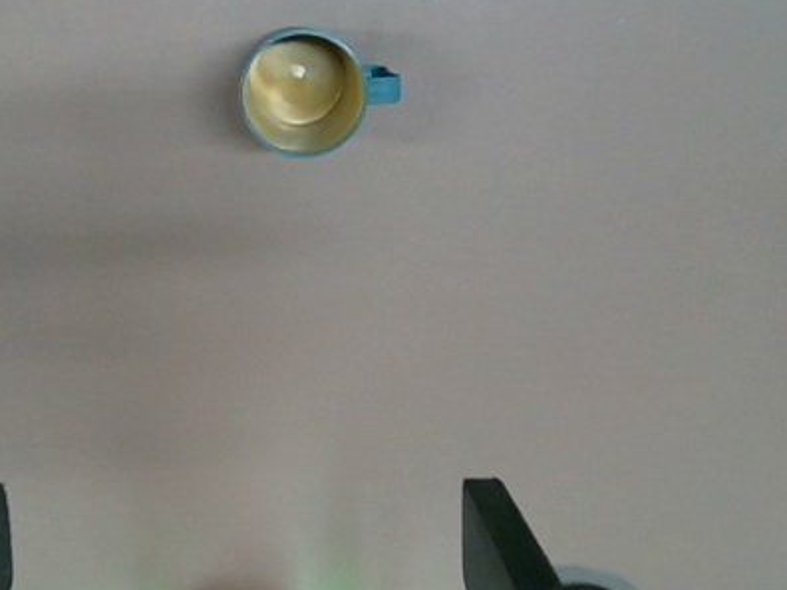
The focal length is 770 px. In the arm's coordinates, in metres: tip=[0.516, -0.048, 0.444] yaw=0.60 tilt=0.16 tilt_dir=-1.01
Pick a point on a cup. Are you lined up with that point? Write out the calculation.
Cup: at (307, 92)
Where the gripper would land: (267, 148)
Error right in the picture ≈ 0.028 m
Error up in the picture ≈ 0.033 m
Picture right, in the arm's axes = (cos(yaw), sin(yaw)) = (cos(0.60), sin(0.60)) = (0.825, 0.565)
Picture up, in the arm's axes = (-sin(yaw), cos(yaw)) = (-0.565, 0.825)
Move = error right × picture right + error up × picture up = 0.028 × (0.825, 0.565) + 0.033 × (-0.565, 0.825) = (0.004, 0.043) m
Goal = tip + move = (0.516, -0.048) + (0.004, 0.043) = (0.520, -0.005) m
Length of the move = √(0.004² + 0.043²) = 0.043 m
Lined up (within 0.02 m)? 0.043 ≥ 0.02, so no
